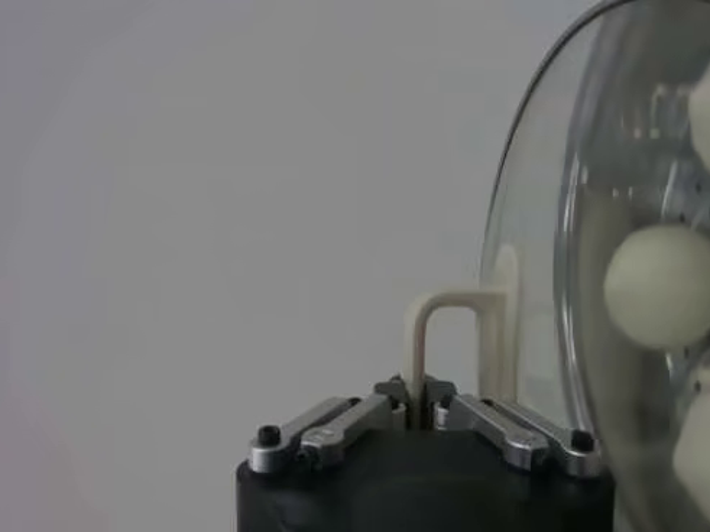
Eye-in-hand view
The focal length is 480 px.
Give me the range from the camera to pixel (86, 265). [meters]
about 0.555 m
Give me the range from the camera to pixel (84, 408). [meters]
about 0.557 m
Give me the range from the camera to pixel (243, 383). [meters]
about 0.543 m
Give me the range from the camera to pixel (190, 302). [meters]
about 0.548 m
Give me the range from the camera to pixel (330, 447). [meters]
about 0.150 m
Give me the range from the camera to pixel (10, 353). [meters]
about 0.558 m
